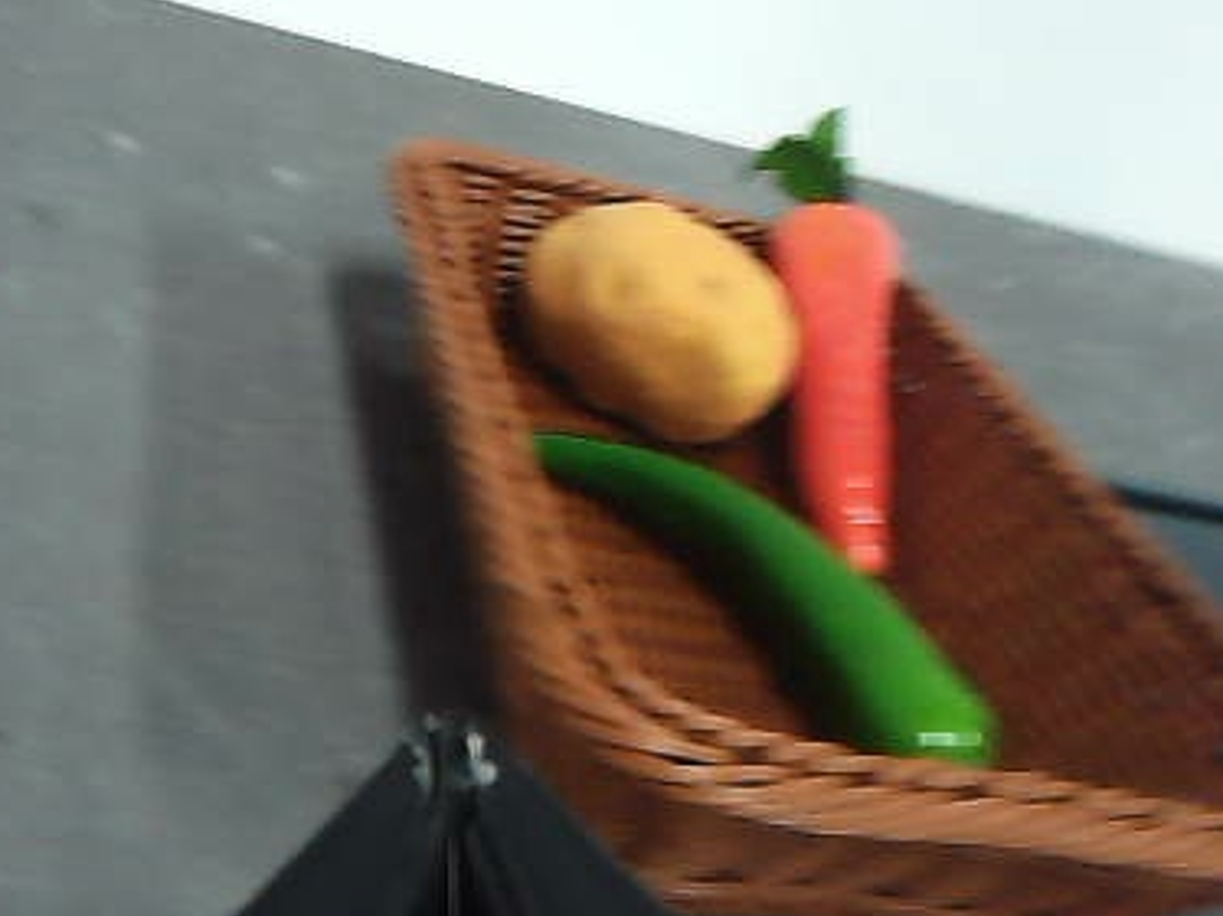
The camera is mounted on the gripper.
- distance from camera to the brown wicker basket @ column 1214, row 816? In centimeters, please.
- 28.8 cm
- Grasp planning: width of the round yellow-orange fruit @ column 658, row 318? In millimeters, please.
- 64 mm
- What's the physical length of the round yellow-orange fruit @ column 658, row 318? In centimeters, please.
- 9.2 cm
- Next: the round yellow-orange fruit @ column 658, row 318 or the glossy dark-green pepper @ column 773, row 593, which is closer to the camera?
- The glossy dark-green pepper
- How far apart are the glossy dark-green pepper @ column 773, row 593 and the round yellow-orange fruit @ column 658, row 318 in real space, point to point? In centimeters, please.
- 10.0 cm
